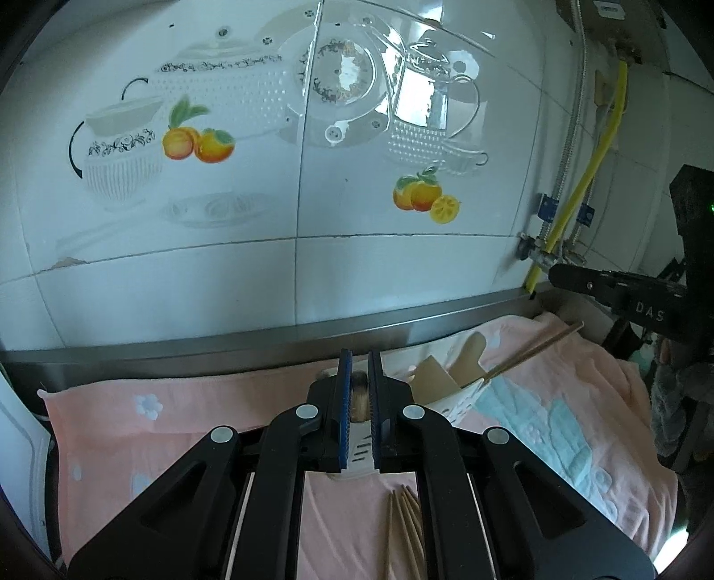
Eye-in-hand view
<question>Depth of the tiled wall at x=312, y=200 from the viewer in cm? Use a full sentence.</question>
<answer>The range from the camera to the tiled wall at x=312, y=200 is 24.6 centimetres.</answer>
<question>Report the depth value at the pink towel at x=178, y=415. (in cm) Use a full sentence.</question>
<answer>In camera coordinates, the pink towel at x=178, y=415 has a depth of 25.5 centimetres.</answer>
<question>Any idea how far the spot at pixel x=239, y=415 is from the white holder at x=459, y=396 in cm? Use a full sentence.</question>
<answer>A string stretched from the spot at pixel x=239, y=415 to the white holder at x=459, y=396 would measure 24.8 centimetres.</answer>
<question>Distance between the white slotted handle at x=360, y=451 and the pink towel at x=178, y=415 please
(in cm) Use a full sentence.</question>
<answer>The Euclidean distance from the white slotted handle at x=360, y=451 to the pink towel at x=178, y=415 measures 22.4 centimetres.</answer>
<question>distance from camera to the white holder at x=459, y=396 in cm? Use a full sentence.</question>
<answer>The distance from the camera to the white holder at x=459, y=396 is 23.3 centimetres.</answer>
<question>How far away does the white slotted handle at x=360, y=451 sit from the point where this was shot in cm? Use a full sentence.</question>
<answer>The distance between the lens and the white slotted handle at x=360, y=451 is 22.8 centimetres.</answer>
<question>Is the spot at pixel x=432, y=164 nearer to the camera than the spot at pixel x=251, y=93, or the other way round? Use a full sentence.</question>
<answer>Between the spot at pixel x=251, y=93 and the spot at pixel x=432, y=164, the one closer to the camera is the spot at pixel x=251, y=93.</answer>
